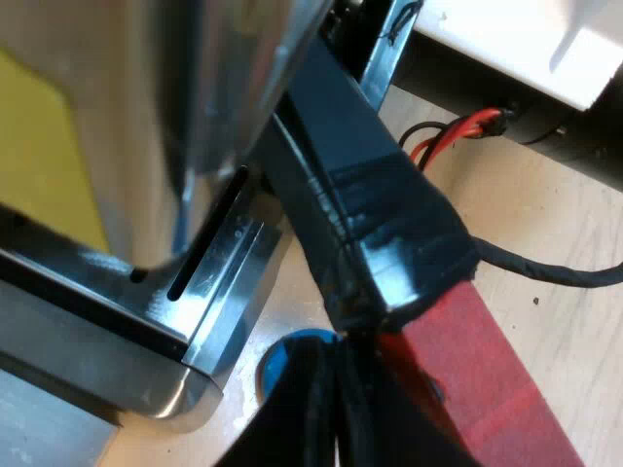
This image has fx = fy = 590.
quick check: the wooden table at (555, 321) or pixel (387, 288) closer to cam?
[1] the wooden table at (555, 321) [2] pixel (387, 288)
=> [2] pixel (387, 288)
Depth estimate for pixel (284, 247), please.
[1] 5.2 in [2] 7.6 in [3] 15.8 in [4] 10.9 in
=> [4] 10.9 in
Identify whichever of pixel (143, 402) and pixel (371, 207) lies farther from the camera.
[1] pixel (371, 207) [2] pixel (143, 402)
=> [2] pixel (143, 402)
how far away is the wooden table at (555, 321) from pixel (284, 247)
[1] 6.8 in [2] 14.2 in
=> [1] 6.8 in
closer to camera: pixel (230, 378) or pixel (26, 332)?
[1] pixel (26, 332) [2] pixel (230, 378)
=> [1] pixel (26, 332)
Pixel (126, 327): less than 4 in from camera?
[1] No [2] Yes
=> [1] No
